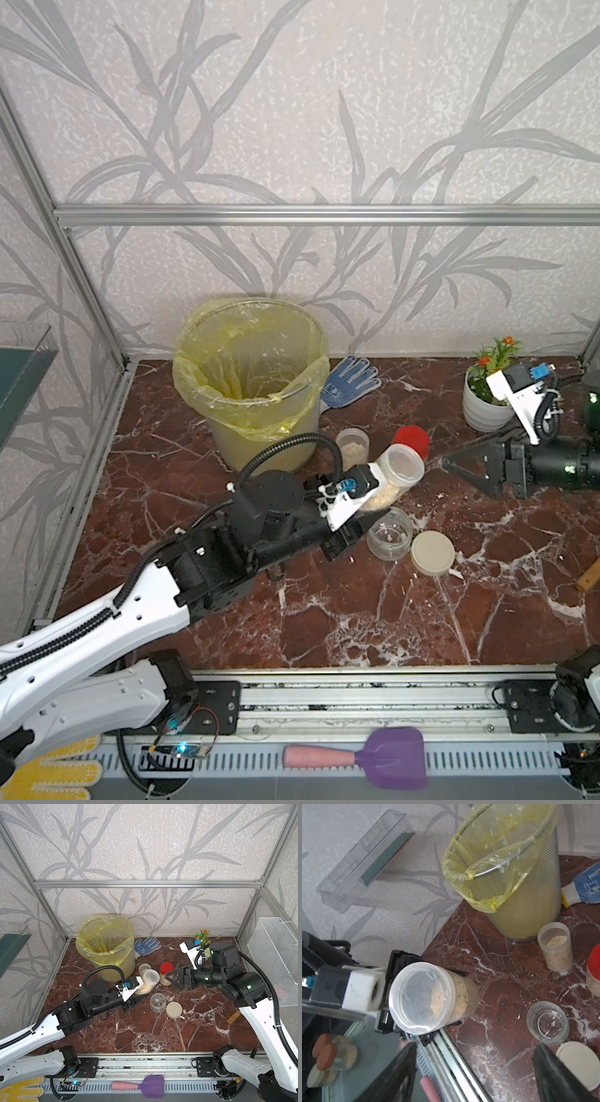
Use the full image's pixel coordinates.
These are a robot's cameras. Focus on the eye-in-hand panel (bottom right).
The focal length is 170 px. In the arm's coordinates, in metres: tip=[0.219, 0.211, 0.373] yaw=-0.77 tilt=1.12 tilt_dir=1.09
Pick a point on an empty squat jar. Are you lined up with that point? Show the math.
Empty squat jar: pixel (548, 1023)
Where the gripper would land, going straight down: (561, 1066)
Error right in the image ≈ -0.008 m
Error up in the image ≈ 0.083 m
Image right, in the arm's axes = (cos(yaw), sin(yaw)) = (cos(-0.77), sin(-0.77)) = (0.718, -0.696)
Image up, in the arm's axes = (-sin(yaw), cos(yaw)) = (0.696, 0.718)
Move = error right × image right + error up × image up = -0.008 × (0.718, -0.696) + 0.083 × (0.696, 0.718) = (0.052, 0.065) m
New position = tip + move = (0.219, 0.211) + (0.052, 0.065) = (0.271, 0.276) m
Distance to move = √(0.052² + 0.065²) = 0.083 m
Lined up (within 0.02 m)? 0.083 ≥ 0.02, so no
